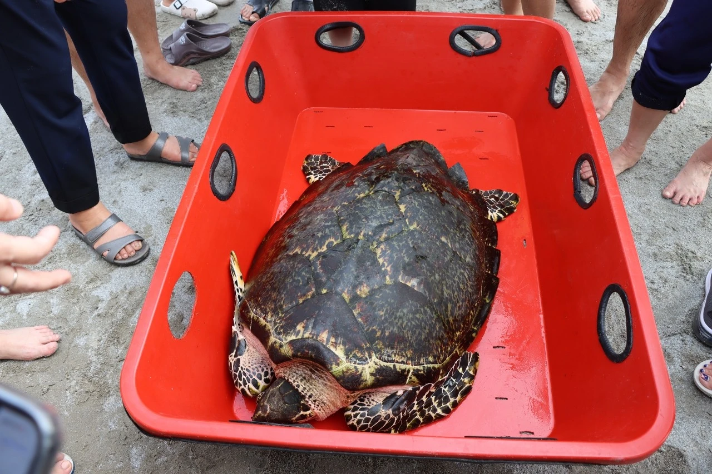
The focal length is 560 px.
Determine the physical width of the turtle shell. Tell me briefly. -> In reality, the turtle shell is 0.57 metres wide.
Determine the physical width of the gray sandal located at (113, 243). Tell me briefly. -> In reality, the gray sandal located at (113, 243) is 0.12 metres wide.
Please tell me the depth of the gray sandal located at (113, 243) as seen from the camera. Tell me briefly. -> The gray sandal located at (113, 243) appears at a camera distance of 1.53 metres.
From the camera, how far is the turtle shell? Tell me briefly. -> The distance between the lens and the turtle shell is 1.18 metres.
